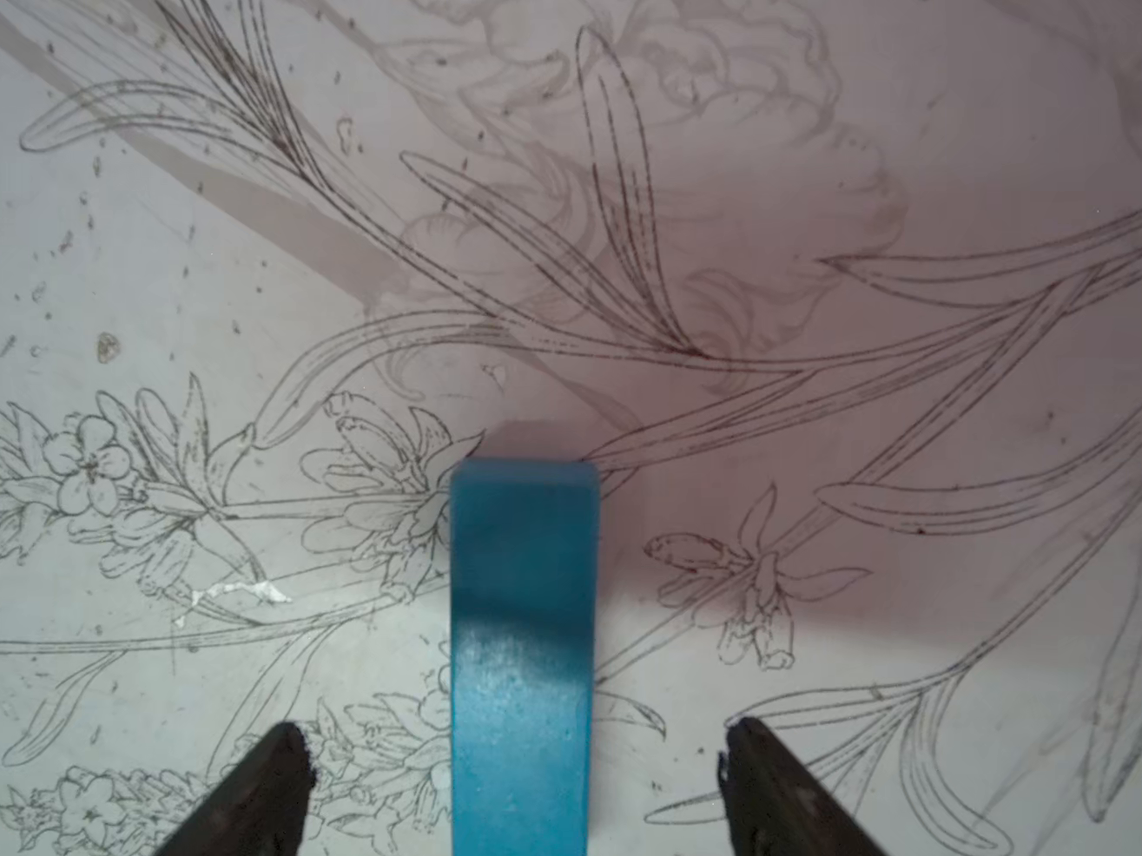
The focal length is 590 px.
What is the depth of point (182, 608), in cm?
14.0
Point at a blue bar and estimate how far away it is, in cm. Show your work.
Position in the image: (521, 508)
Edge pixels: (451, 679), (591, 682)
Span in pixels = √((591 - 451)² + (682 - 679)²) = 140 px
Actual span ≈ 2.9 cm
Distance = focal length × actual span / span in pixels = 590 × 2.9 / 140 = 12.2 cm
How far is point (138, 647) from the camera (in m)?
0.14
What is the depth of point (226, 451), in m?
0.13
